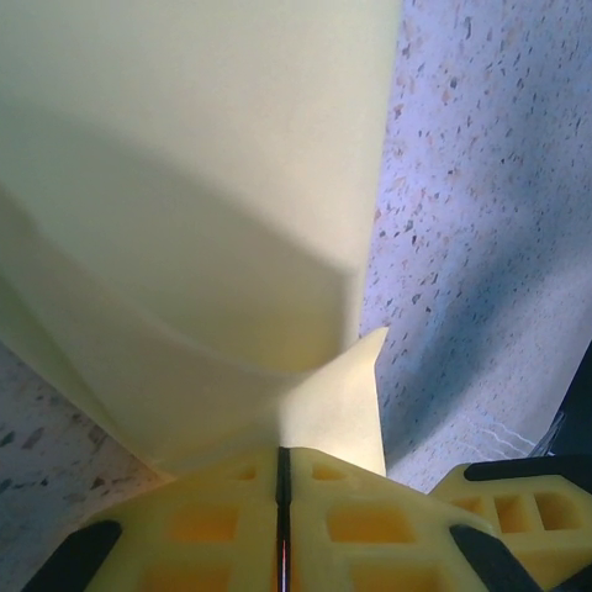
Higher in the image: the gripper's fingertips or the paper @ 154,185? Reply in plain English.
The paper @ 154,185 is higher in the image.
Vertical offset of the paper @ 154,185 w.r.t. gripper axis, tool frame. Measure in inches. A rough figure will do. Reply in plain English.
Moving 2 inches up aligns it.
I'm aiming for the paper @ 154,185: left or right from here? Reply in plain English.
Left, no doubt.
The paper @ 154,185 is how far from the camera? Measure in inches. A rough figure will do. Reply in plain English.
2 inches or so.
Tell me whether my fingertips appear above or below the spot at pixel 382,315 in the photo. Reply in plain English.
In the photo, the fingertips are below the spot at pixel 382,315.
